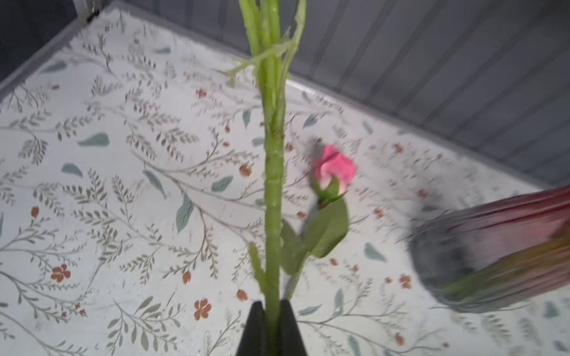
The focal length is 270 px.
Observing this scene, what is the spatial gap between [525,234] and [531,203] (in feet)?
0.092

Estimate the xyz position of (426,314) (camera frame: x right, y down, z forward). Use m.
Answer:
(0.160, 0.144, 0.330)

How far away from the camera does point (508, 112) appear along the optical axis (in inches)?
17.70

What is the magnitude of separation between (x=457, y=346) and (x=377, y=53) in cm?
36.8

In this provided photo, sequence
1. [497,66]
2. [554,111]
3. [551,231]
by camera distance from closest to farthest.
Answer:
[551,231] < [497,66] < [554,111]

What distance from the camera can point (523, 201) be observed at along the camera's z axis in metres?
0.262

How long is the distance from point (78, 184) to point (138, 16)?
0.911 feet

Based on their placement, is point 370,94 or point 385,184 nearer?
point 385,184

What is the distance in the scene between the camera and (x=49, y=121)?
28.8 centimetres

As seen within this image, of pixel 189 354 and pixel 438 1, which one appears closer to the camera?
pixel 189 354

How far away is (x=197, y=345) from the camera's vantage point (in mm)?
245

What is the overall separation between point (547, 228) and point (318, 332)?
0.213 metres

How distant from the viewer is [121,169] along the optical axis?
0.289 meters

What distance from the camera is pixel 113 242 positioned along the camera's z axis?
0.844ft

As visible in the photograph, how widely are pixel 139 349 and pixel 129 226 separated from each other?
104mm

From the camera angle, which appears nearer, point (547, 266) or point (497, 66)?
point (547, 266)

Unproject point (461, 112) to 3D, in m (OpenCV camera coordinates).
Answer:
(0.293, -0.104, 0.467)

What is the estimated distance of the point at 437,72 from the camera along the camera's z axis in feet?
1.381

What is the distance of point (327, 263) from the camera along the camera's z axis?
1.046ft

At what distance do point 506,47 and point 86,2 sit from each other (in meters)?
0.629

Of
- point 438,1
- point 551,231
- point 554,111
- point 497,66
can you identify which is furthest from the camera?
point 554,111

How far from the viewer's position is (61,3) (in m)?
0.386

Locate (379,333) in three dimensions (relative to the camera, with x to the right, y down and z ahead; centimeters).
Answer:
(9.8, 15.2, 30.3)
